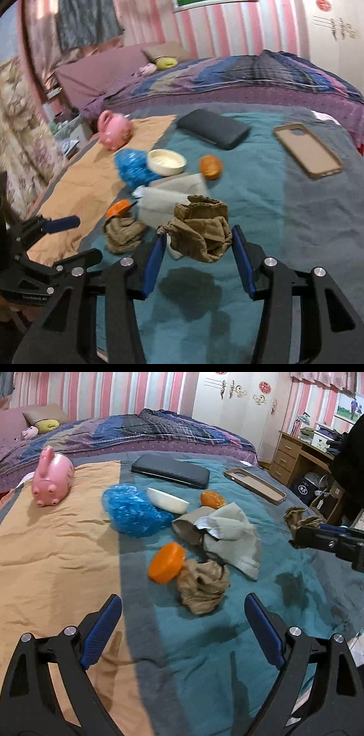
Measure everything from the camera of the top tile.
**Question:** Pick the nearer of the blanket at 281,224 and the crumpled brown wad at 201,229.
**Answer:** The crumpled brown wad is nearer the lens.

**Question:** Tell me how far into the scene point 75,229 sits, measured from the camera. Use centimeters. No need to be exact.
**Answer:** Roughly 23 centimeters.

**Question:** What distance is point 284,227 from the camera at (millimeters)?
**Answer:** 163 millimeters, roughly.

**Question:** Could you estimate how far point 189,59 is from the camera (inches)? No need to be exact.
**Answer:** It's 89 inches away.

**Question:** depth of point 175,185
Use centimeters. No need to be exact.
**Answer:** The camera is 20 centimeters from point 175,185.

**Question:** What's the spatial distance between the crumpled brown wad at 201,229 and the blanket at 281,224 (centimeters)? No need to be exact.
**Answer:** approx 11 centimeters

